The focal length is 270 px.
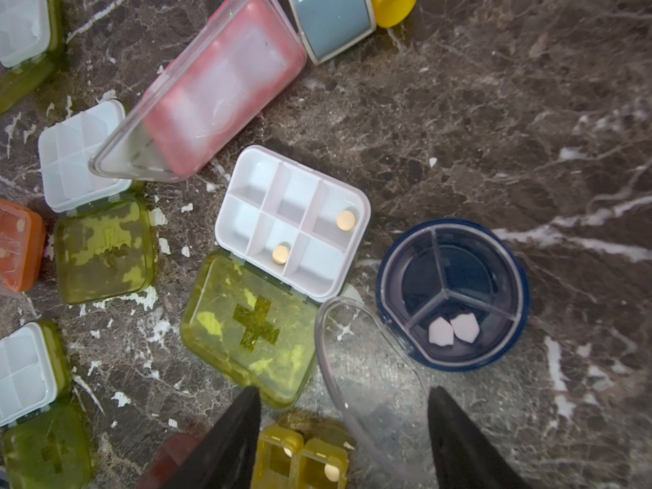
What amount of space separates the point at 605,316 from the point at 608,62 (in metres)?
0.119

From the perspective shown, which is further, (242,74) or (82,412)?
(82,412)

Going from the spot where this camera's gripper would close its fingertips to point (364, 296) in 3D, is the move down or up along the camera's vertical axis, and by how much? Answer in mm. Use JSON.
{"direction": "up", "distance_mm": 21}

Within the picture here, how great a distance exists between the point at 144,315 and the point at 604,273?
0.303 metres

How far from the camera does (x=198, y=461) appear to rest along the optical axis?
65 mm

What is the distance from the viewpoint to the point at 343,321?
0.174m

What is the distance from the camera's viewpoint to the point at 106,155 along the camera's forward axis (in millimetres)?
133

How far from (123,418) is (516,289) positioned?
304 millimetres

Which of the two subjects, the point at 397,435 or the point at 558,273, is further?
the point at 397,435

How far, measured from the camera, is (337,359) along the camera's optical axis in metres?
0.175

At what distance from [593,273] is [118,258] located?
0.323m

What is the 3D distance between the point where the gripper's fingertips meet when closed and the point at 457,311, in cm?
8.0

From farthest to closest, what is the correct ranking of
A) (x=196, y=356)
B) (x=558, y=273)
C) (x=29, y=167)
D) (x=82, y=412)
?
(x=29, y=167) > (x=82, y=412) > (x=196, y=356) > (x=558, y=273)

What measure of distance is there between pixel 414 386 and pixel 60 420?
30.6 centimetres

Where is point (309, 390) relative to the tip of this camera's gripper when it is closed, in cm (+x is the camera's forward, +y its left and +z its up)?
(8.7, 1.6, -3.9)

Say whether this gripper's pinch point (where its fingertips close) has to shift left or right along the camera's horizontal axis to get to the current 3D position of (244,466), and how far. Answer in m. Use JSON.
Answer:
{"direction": "left", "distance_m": 0.030}

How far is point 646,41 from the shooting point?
124 mm

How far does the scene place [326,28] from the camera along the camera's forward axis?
0.144 metres

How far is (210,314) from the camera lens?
8.08 inches

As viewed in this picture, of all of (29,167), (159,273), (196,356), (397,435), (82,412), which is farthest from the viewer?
(29,167)

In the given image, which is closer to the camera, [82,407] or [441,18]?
[441,18]

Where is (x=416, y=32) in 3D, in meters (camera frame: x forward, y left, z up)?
(0.159, -0.054, 0.116)

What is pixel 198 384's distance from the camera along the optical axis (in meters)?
0.211

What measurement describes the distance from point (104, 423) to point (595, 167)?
0.386 metres

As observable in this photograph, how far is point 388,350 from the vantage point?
0.540 ft

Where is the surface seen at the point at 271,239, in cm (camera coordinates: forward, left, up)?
(17.3, 3.4, 0.3)

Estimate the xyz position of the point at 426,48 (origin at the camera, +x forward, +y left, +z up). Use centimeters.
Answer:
(15.7, -5.9, 10.7)
